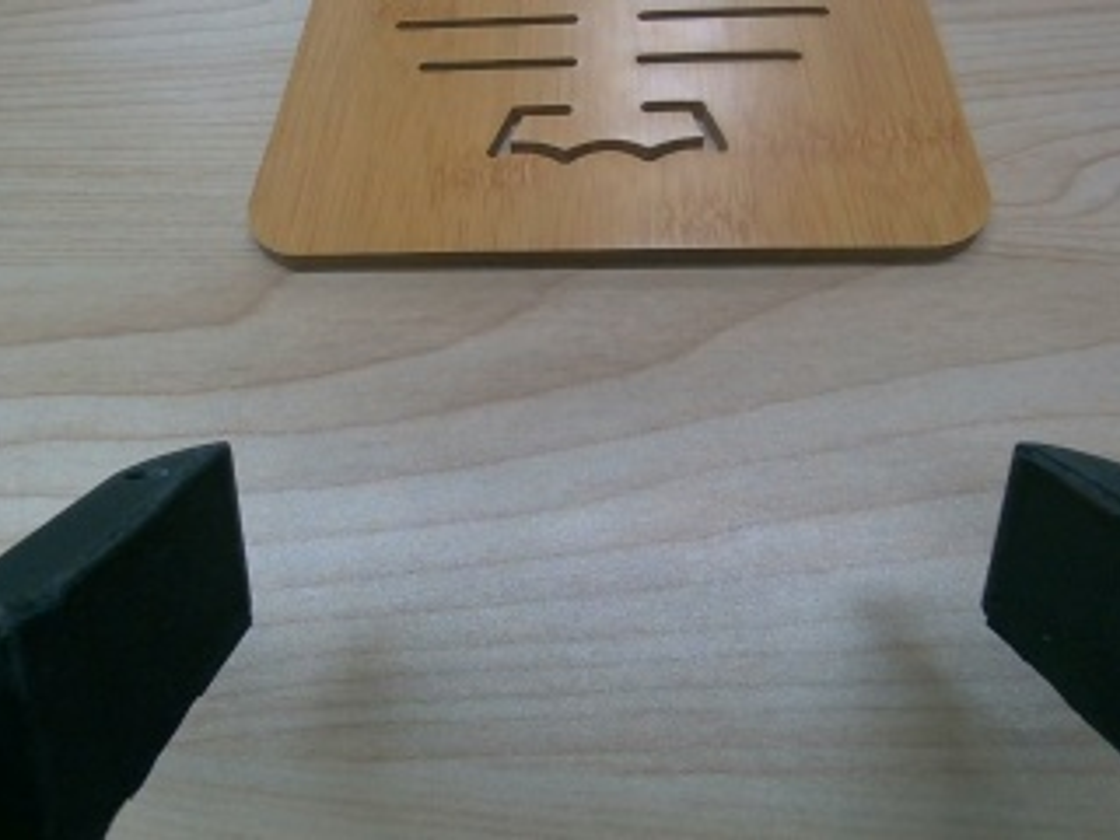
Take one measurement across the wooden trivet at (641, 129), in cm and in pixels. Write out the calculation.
Physical span ≈ 13.9 cm
Edges: (274, 129), (967, 129)
Span in the image = 967 - 274 = 693 px
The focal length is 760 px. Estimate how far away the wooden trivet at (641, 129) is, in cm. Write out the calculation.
Depth = focal length * physical span / span in the image = 760 * 13.9 / 693 = 15.2 cm
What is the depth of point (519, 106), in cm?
15.7
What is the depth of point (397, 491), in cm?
12.1
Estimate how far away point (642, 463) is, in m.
0.121
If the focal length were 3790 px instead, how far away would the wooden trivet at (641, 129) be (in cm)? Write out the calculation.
Depth = focal length * physical span / span in the image = 3790 * 13.9 / 693 = 76.0 cm
